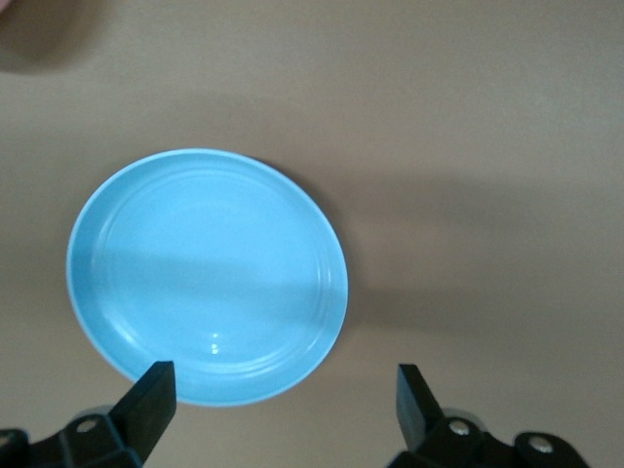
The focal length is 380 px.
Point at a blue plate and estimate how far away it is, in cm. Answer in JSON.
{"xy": [207, 262], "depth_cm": 28.0}
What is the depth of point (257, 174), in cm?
25.2
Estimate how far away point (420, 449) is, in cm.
9.5
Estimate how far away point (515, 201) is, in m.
0.272
